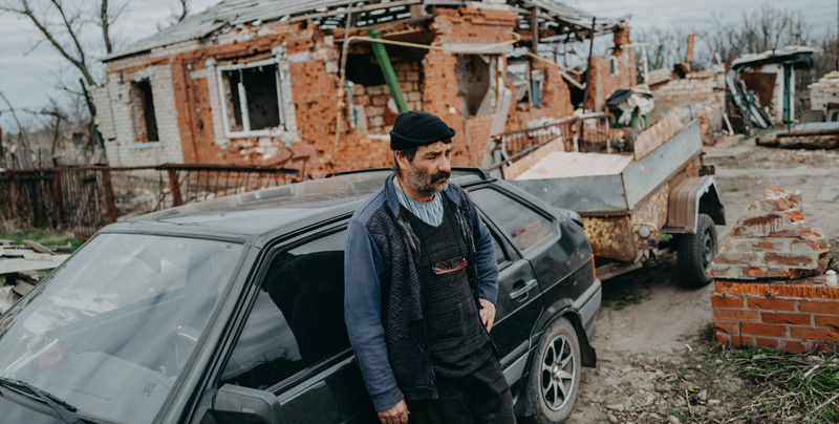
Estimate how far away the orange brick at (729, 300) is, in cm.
370.9
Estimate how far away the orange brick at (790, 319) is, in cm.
351.4
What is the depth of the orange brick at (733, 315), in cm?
370.2
